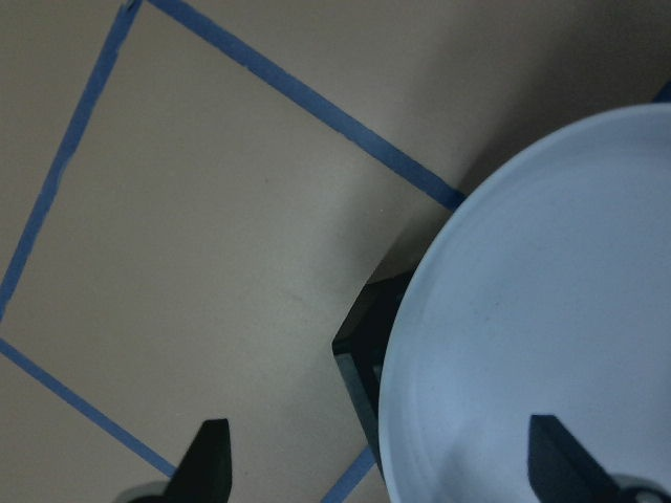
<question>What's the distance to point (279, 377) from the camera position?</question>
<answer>26.6 cm</answer>
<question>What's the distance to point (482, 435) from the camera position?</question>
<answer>21.6 cm</answer>
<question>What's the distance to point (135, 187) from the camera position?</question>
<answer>25.7 cm</answer>
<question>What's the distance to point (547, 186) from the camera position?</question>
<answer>19.0 cm</answer>
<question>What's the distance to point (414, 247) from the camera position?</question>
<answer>23.6 cm</answer>
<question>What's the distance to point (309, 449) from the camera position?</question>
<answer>27.3 cm</answer>
